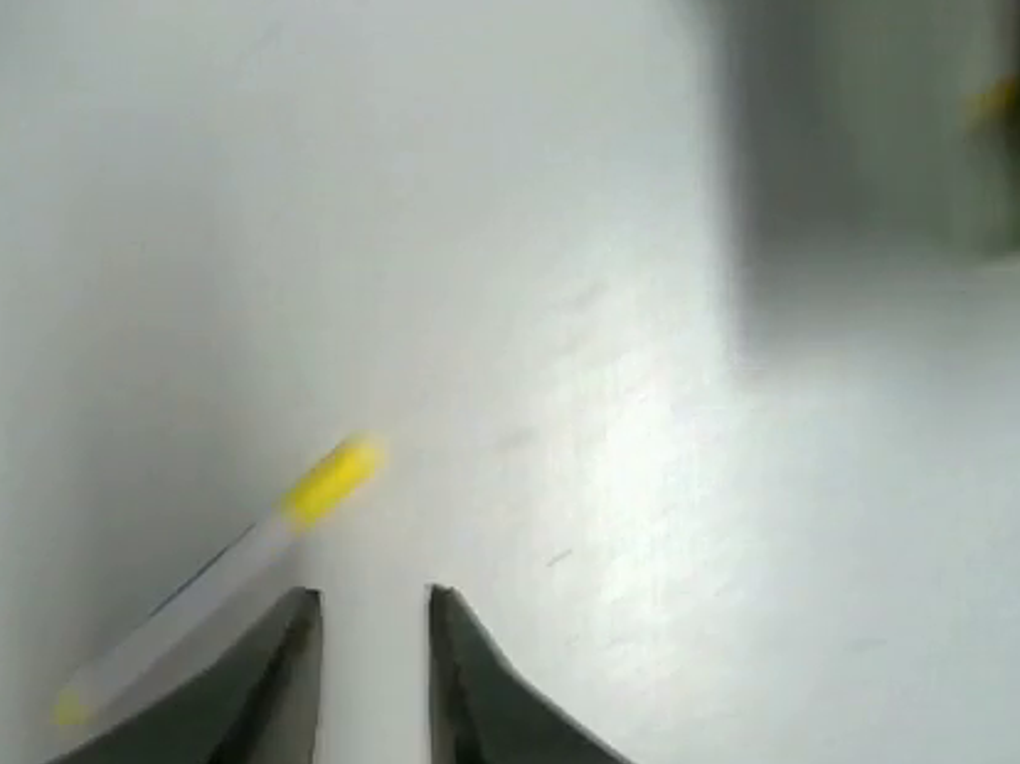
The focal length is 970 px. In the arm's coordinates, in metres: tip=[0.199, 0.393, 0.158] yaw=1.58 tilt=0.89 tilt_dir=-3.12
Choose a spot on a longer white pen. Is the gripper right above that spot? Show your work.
Longer white pen: pixel (351, 464)
Going straight down, the gripper lands at: (398, 558)
Offset right in the picture ~ -0.014 m
Offset up in the picture ~ 0.028 m
Picture right, in the arm's axes = (cos(yaw), sin(yaw)) = (cos(1.58), sin(1.58)) = (-0.009, 1.000)
Picture up, in the arm's axes = (-sin(yaw), cos(yaw)) = (-1.000, -0.009)
Move = offset right * picture right + offset up * picture up = -0.014 * (-0.009, 1.000) + 0.028 * (-1.000, -0.009) = (-0.028, -0.014) m
Target = tip + move = (0.199, 0.393) + (-0.028, -0.014) = (0.171, 0.379) m
Length of the move = sqrt((-0.028)**2 + (-0.014)**2) = 0.031 m
Lined up (within 0.02 m)? 0.031 >= 0.02, so no
